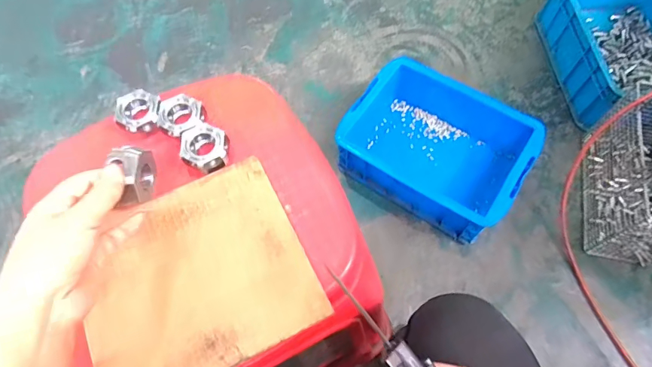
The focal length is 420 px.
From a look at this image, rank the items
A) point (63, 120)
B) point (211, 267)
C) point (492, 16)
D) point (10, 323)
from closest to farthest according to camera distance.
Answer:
point (10, 323)
point (211, 267)
point (63, 120)
point (492, 16)

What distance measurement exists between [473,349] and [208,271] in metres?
0.268

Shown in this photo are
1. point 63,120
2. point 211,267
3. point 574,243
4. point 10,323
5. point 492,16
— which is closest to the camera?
point 10,323

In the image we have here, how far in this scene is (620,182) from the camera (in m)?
0.941

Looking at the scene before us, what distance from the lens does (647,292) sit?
854 mm

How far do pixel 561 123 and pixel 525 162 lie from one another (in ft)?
0.948

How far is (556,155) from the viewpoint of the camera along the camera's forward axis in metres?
1.029

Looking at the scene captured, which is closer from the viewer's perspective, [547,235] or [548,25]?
[547,235]

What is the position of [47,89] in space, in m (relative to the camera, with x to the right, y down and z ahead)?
(-0.744, -0.253, 1.133)

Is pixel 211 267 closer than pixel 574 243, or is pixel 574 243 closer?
pixel 211 267

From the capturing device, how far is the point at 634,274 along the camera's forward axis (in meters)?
0.866

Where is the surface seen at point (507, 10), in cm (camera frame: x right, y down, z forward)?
(52.8, -50.4, 123.1)

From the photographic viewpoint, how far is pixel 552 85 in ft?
3.589

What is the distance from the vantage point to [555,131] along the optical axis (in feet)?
3.443

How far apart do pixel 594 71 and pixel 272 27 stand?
82.4 centimetres

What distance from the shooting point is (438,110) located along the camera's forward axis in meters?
1.034

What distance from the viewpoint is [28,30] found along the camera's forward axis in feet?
4.070

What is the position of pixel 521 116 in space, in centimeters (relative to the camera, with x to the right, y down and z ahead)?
(41.3, -14.1, 89.6)

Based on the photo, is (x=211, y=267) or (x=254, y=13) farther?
(x=254, y=13)

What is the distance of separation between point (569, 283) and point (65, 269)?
89.6 cm

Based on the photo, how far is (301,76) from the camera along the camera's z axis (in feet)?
3.734

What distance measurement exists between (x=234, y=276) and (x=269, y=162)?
0.121m

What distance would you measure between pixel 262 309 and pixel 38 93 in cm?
109.3
